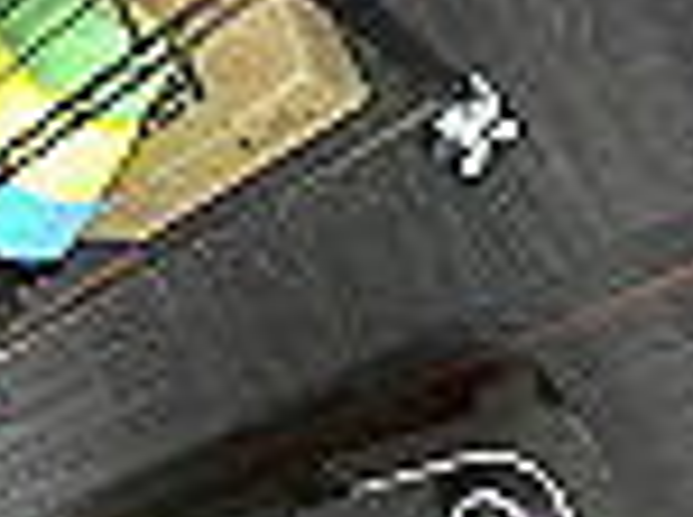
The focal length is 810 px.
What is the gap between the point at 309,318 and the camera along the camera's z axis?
3.191 ft

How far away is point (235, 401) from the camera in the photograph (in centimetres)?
99.8

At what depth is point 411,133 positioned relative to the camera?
0.937 m

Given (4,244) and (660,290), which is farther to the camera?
(660,290)

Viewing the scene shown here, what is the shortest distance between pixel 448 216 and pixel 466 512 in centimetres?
37.2

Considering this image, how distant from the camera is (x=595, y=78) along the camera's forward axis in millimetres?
885

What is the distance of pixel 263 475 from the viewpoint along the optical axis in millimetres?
988

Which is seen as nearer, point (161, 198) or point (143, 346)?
point (161, 198)

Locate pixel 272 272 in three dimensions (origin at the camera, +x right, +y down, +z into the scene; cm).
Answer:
(-9.1, 1.7, 98.4)

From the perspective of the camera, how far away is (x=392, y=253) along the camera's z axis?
943 millimetres

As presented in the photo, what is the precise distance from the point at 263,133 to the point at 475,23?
13.51 inches

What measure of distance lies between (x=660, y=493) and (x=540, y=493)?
0.296 metres

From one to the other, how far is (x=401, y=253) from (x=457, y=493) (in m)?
0.346

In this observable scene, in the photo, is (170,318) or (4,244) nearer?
(4,244)

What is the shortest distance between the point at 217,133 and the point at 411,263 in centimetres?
35.7

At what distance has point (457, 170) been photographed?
0.883 meters

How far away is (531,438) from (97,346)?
2.000 ft

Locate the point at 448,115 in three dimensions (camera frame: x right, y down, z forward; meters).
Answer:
(0.094, -0.139, 0.825)

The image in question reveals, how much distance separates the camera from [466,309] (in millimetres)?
922

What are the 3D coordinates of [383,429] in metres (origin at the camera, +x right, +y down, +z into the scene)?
(0.039, 0.196, 0.947)

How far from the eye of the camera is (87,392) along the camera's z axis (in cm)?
106.2
